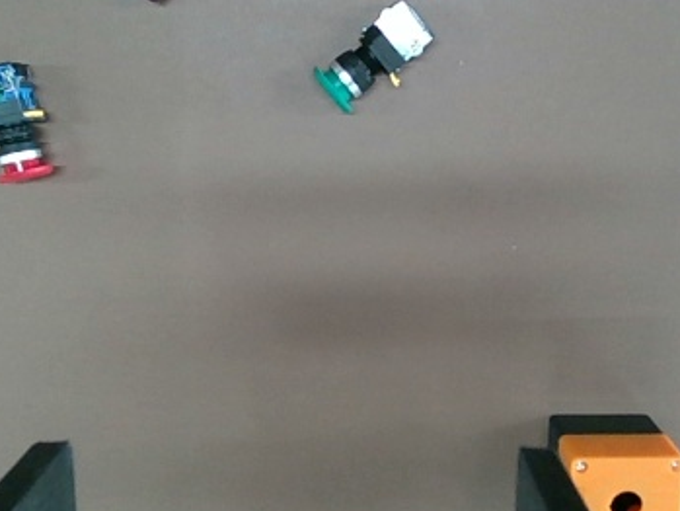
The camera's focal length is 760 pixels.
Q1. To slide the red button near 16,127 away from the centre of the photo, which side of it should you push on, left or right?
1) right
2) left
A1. 1)

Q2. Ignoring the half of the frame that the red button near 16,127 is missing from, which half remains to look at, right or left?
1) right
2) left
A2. 2)

